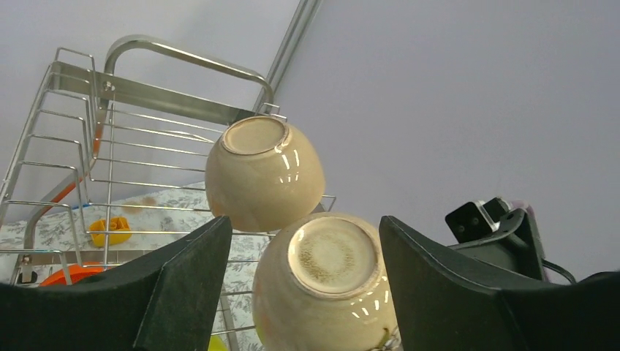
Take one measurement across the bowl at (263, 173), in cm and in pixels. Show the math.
Real size ≈ 10.1 cm
Edges: (206, 185), (319, 162)
Apparent size = √((319 − 206)² + (185 − 162)²) = 115 px
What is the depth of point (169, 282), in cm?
8.3
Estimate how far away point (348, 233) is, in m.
0.202
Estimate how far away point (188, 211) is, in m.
0.735
